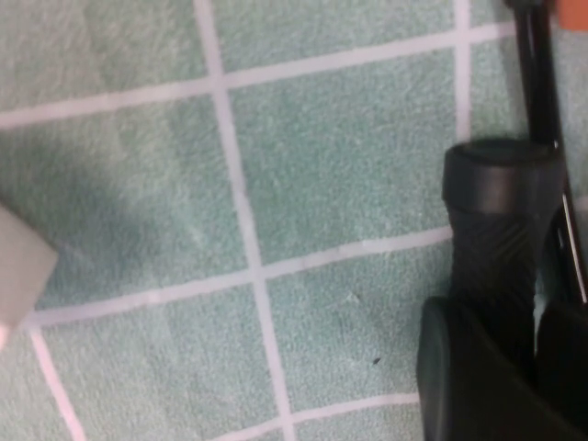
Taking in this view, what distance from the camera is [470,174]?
0.107 meters

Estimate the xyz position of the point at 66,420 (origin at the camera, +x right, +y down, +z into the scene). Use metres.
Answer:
(-0.051, 0.043, 0.128)

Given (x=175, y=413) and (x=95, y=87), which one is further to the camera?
(x=175, y=413)

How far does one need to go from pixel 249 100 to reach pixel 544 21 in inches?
2.28

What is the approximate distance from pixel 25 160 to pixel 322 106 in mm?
59

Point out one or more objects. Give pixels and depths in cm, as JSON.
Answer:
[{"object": "thick black-handled screwdriver", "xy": [500, 233], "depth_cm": 10.6}]

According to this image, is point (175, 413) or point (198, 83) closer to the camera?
point (198, 83)

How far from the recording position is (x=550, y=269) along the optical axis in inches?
4.95

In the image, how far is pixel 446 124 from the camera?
0.116 meters

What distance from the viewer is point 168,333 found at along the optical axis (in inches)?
4.88

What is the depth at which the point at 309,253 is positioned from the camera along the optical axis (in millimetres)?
121

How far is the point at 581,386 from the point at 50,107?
0.107m

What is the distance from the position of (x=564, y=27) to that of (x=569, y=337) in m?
0.057

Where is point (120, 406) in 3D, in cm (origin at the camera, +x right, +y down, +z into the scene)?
(-3.9, 4.0, 12.9)

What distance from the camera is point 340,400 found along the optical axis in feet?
0.444

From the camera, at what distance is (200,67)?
0.106 meters

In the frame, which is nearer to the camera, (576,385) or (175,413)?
(576,385)

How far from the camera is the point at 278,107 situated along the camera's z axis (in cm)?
11.0
